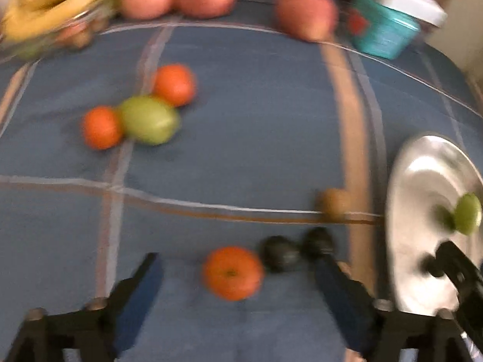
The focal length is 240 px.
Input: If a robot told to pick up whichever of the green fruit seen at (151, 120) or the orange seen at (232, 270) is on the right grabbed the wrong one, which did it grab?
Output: the green fruit
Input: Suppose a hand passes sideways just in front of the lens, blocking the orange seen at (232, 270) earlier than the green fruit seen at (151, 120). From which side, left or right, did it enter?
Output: right
